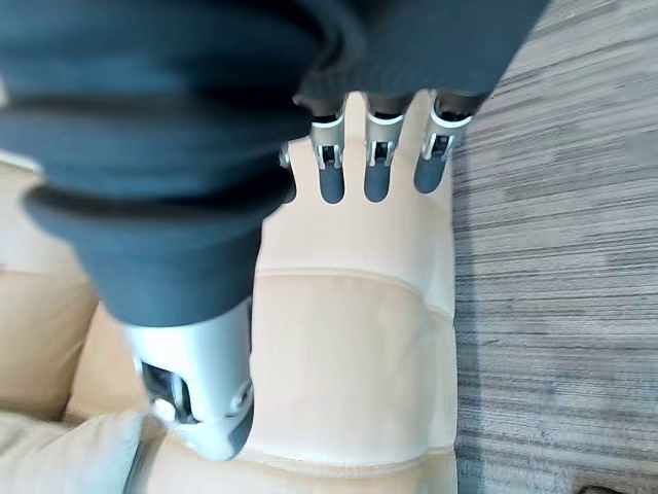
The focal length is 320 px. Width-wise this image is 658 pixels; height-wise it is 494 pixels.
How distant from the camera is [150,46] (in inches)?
1.54

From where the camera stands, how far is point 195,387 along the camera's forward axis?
8.0 cm

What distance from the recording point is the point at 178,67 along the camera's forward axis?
0.135 feet

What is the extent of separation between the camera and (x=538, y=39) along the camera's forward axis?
2.214 ft

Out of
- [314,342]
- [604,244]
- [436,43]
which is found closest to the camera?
[436,43]

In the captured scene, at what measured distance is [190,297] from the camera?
0.210 ft

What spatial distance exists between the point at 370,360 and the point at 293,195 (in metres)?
0.245

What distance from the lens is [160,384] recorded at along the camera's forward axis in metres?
0.078

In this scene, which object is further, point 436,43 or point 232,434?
point 232,434

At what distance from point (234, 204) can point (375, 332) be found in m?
0.265

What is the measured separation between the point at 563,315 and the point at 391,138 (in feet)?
1.792

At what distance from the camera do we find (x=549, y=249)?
55.5 cm

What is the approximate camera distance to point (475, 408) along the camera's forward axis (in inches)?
21.60

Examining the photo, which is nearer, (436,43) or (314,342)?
(436,43)

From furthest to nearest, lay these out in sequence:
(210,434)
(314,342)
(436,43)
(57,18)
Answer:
(314,342)
(210,434)
(436,43)
(57,18)

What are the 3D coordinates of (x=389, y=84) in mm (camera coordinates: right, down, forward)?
(16, -38, 69)

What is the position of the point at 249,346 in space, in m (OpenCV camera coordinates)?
(-0.018, 0.023, 0.087)

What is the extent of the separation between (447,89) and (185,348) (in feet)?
0.273

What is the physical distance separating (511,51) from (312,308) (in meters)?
0.262

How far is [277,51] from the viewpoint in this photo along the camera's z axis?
0.048 meters

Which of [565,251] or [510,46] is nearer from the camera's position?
[510,46]

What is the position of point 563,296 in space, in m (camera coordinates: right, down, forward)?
(0.403, 0.056, 0.525)
